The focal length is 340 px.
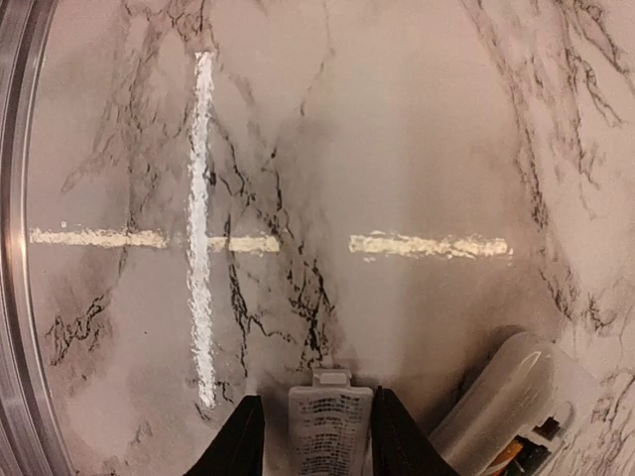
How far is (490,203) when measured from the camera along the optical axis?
0.092 metres

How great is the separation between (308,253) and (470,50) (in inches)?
3.21

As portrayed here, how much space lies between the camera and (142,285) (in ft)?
0.312

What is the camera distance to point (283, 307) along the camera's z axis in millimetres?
95

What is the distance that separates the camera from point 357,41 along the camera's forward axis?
9.0cm

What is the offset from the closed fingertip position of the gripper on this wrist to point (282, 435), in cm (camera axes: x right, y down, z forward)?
(-1.1, 1.3, 0.3)

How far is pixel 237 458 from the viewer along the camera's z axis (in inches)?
2.54

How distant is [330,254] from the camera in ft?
0.306

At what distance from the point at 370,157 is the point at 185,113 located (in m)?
0.055

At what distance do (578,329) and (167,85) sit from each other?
161 mm

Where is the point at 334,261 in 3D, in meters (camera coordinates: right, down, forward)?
(0.007, 0.007, 0.093)

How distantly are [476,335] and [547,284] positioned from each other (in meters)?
0.030

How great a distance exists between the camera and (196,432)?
9.8 centimetres

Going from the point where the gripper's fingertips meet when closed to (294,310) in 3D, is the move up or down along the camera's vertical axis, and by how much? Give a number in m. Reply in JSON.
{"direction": "up", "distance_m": 0.030}

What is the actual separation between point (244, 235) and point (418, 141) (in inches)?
2.18

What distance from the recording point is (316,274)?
94mm

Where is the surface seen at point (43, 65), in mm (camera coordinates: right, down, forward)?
(-102, -65, 92)

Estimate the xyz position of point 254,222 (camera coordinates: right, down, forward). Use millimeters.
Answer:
(-15, -4, 93)

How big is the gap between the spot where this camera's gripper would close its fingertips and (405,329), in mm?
35

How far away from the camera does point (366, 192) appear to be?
92 mm

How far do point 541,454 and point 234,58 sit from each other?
15.2 centimetres

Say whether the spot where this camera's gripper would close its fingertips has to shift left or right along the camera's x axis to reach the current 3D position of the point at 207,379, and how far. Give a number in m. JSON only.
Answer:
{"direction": "left", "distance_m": 0.034}
